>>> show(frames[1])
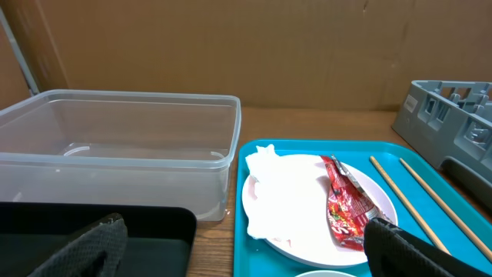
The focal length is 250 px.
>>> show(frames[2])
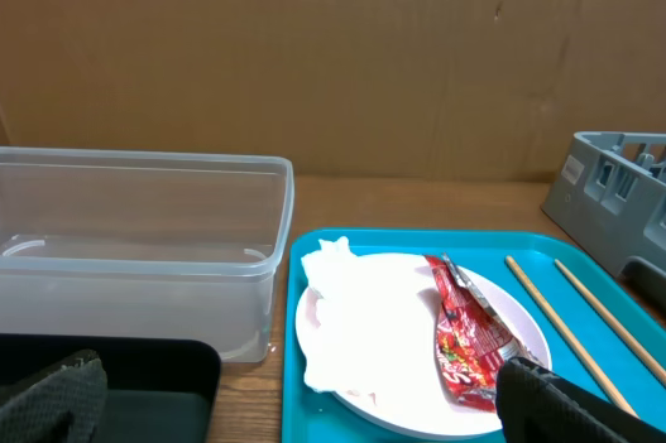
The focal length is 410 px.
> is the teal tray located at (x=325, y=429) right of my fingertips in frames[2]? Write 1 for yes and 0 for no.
1
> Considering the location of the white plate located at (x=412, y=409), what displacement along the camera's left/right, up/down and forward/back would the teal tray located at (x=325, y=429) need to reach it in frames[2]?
5.7 cm right, 1.0 cm up, 0.7 cm forward
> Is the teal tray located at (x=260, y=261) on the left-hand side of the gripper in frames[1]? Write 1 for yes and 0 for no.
0
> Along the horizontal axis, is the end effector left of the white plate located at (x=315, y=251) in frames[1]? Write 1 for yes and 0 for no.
1
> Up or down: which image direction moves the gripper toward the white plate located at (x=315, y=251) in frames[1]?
down
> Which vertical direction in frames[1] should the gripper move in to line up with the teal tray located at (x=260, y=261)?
down
